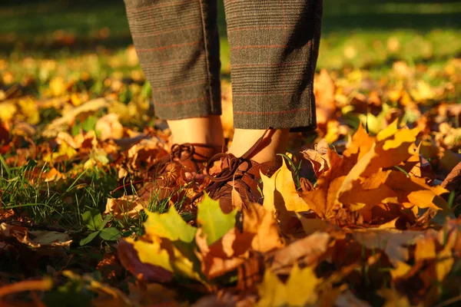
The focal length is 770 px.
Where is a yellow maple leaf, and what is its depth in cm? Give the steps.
Position in the image: (282, 192)
Edge pixels: (261, 173), (296, 211)
Size in the image = sqrt((296 - 261)^2 + (211 - 173)^2) = 52 px
Real size ≈ 6.3 cm
Depth = focal length * real size / size in the image = 770 * 6.3 / 52 = 93.3 cm
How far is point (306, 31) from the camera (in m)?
1.042
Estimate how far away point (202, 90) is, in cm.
122.9
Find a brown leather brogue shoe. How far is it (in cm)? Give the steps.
Position in the image: (238, 177)
Edge pixels: (195, 199), (280, 156)
Size in the image = sqrt((280 - 195)^2 + (199 - 156)^2) = 95 px
Real size ≈ 13.0 cm
Depth = focal length * real size / size in the image = 770 * 13.0 / 95 = 105.4 cm
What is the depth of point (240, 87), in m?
1.072
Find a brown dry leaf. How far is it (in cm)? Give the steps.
Position in the image: (389, 242)
Edge pixels: (353, 237), (422, 236)
Size in the image = sqrt((422 - 353)^2 + (237 - 236)^2) = 69 px
Real size ≈ 7.5 cm
Depth = focal length * real size / size in the image = 770 * 7.5 / 69 = 83.7 cm
